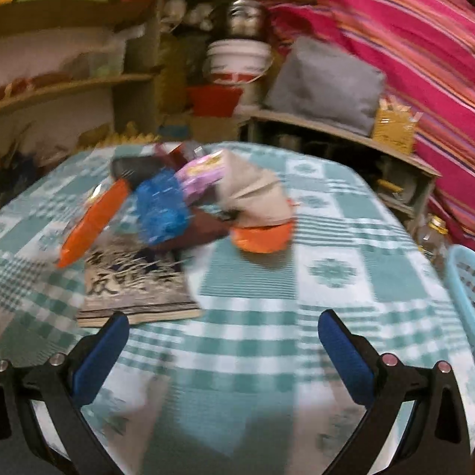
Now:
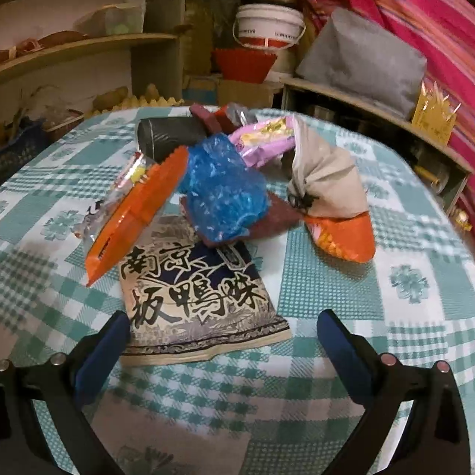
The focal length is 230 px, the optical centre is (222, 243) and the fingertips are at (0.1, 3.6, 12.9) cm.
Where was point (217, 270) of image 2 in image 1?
[152, 265]
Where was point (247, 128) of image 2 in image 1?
[193, 162]
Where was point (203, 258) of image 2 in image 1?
[144, 258]
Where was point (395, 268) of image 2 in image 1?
[318, 261]
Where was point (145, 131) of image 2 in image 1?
[118, 168]
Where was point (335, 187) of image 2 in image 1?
[258, 201]
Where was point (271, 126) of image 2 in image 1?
[213, 158]
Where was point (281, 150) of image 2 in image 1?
[216, 177]
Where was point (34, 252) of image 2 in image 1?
[30, 258]
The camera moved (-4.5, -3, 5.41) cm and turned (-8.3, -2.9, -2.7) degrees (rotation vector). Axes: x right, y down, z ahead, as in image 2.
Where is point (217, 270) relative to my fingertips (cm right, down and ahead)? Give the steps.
Same point in image 1: (152, 265)
Lens distortion: too large to triangulate
Estimated depth: about 13.7 cm
Right of the camera = (x - centre x) * depth / focal length = (217 - 222) * 13.7 / 230 = -0.3 cm
Down from the camera = (y - centre y) * depth / focal length = (270 - 243) * 13.7 / 230 = 1.6 cm
Offset = (right, down, depth) - fingertips = (-0.3, 1.6, 13.7) - (0.1, 3.6, 12.9) = (-0.4, -2.0, 0.8) cm
Between the fingers? maybe
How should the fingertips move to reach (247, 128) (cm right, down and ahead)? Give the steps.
Same point in image 1: (193, 162)
Lens distortion: too large to triangulate
Estimated depth: about 24.1 cm
Right of the camera: about 2.8 cm
Down from the camera: about -13.3 cm
Offset = (right, down, depth) - fingertips = (2.8, -13.3, 24.1) - (0.1, 3.6, 12.9) = (2.7, -16.9, 11.2) cm
Between the fingers? no
